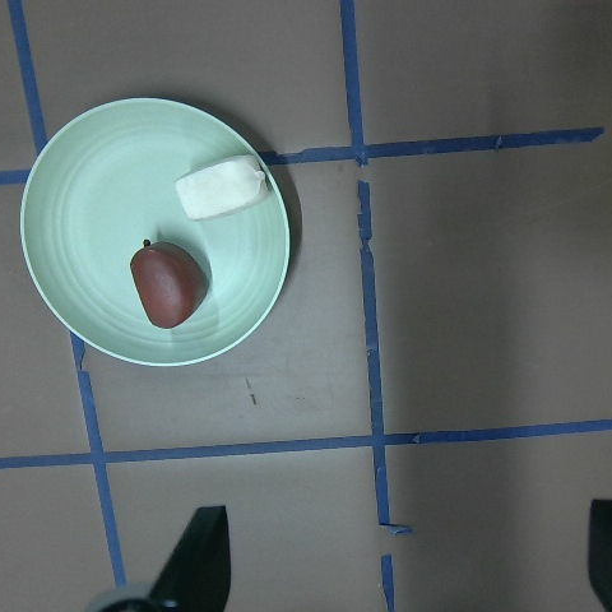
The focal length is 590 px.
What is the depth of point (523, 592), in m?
0.540
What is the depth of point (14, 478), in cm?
51.3
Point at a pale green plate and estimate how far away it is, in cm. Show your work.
Location: (98, 191)
Edges: (56, 134), (253, 331)
Span in the image = sqrt((253 - 56)**2 + (331 - 134)**2) = 279 px
Actual span ~ 19.8 cm
Depth = focal length * actual span / span in the image = 590 * 19.8 / 279 = 41.9 cm
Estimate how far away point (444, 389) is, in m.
0.494
